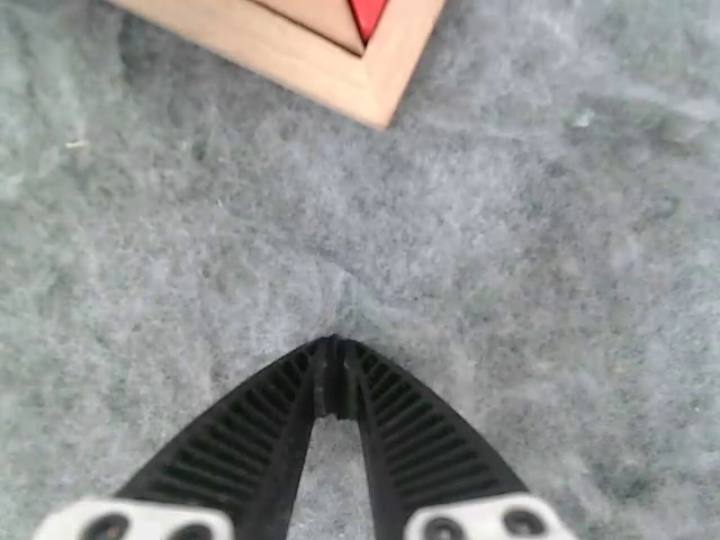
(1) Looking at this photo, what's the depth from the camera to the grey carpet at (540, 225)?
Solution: 4.6in
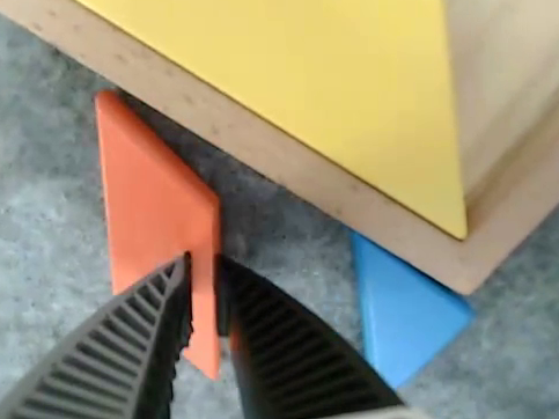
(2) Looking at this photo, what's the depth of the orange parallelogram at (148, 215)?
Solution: 4.7in
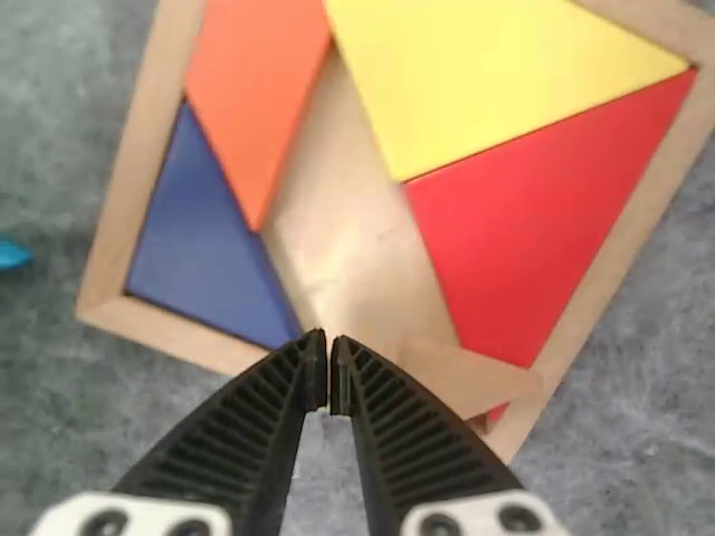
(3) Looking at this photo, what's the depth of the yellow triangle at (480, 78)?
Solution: 4.4in
